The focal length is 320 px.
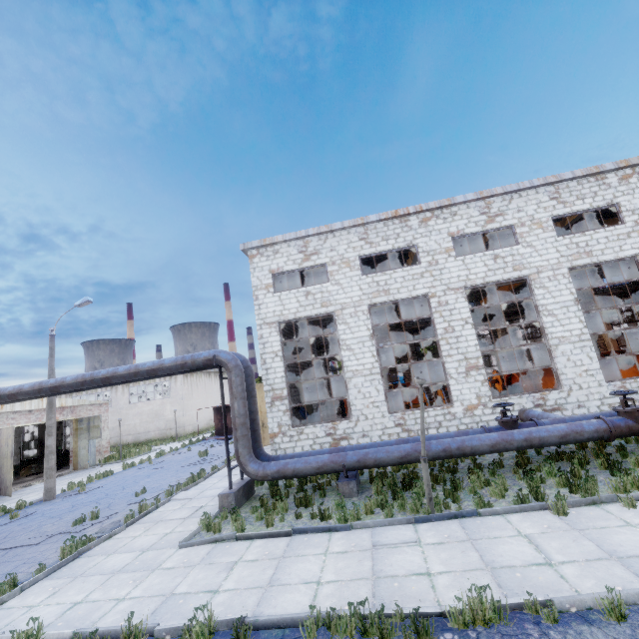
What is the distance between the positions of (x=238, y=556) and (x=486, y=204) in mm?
16840

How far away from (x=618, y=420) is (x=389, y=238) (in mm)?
10875

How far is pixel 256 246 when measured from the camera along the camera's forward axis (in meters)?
16.5

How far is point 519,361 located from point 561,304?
19318 millimetres

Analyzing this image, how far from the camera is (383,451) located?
1003 centimetres

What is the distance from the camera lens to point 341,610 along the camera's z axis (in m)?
4.84

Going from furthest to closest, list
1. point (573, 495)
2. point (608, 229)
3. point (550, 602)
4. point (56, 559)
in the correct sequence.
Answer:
point (608, 229) → point (56, 559) → point (573, 495) → point (550, 602)

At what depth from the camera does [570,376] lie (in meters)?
13.5

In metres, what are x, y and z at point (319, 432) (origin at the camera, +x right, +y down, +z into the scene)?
(-0.02, 5.20, 14.67)

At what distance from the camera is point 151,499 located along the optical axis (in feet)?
43.7

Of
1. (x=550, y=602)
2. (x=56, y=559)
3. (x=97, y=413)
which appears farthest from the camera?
(x=97, y=413)

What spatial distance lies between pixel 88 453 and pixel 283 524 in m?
23.6

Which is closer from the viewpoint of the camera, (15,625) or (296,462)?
(15,625)

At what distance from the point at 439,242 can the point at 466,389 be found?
275 inches

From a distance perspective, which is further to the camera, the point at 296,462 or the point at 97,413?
the point at 97,413

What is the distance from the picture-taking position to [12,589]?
7.32 metres

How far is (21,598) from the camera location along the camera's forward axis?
7000mm

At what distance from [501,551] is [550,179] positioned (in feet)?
52.0

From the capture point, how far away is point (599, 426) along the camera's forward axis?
9219mm

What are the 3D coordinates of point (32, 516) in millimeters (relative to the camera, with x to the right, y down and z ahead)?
(-12206, 8385, 13586)

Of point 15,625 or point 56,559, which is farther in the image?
point 56,559

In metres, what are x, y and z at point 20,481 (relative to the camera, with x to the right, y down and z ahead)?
(-21.78, 11.81, 23.27)

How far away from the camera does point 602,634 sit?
155 inches
